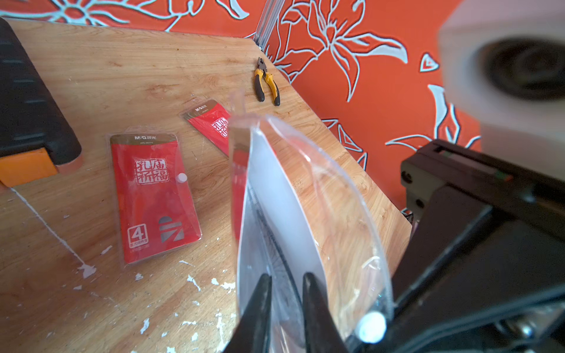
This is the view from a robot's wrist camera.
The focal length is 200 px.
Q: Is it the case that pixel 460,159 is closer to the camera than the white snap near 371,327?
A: No.
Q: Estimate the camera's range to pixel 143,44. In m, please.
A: 0.384 metres.
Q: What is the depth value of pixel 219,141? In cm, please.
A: 35.4 centimetres.
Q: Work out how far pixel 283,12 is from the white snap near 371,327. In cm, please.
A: 74.9 centimetres.
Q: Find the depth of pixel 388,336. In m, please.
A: 0.077 metres.
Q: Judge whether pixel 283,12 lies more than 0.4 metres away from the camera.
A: Yes.
